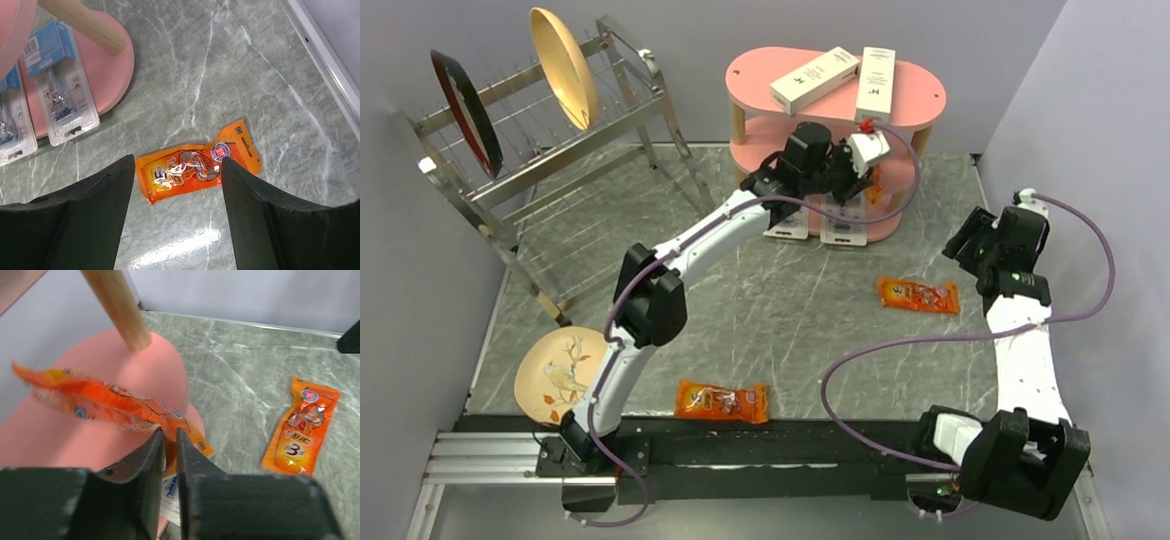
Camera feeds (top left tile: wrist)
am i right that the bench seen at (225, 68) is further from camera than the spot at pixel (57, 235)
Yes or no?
Yes.
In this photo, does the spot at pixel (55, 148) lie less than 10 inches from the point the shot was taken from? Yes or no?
No.
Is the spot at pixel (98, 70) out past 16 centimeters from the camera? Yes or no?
Yes.
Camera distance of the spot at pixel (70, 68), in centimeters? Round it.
About 36 centimeters from the camera.
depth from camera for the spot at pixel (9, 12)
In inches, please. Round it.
The depth is 7 inches.
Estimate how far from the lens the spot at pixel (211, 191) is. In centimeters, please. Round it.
Roughly 32 centimeters.
